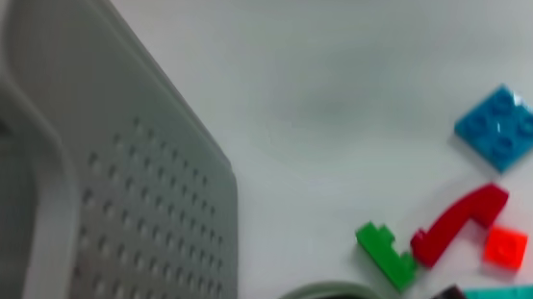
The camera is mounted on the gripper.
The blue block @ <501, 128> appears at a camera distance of 275 millimeters.
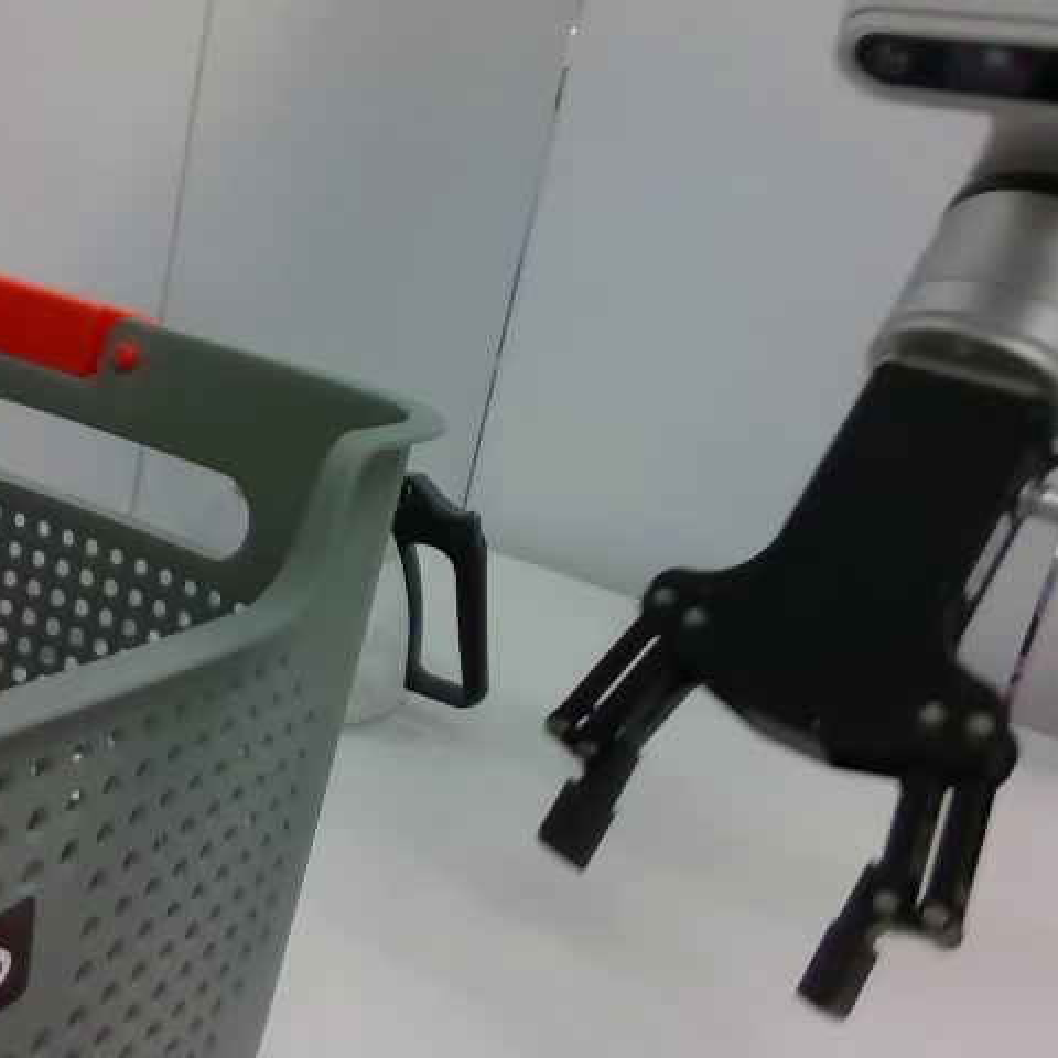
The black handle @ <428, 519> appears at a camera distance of 597 millimeters.
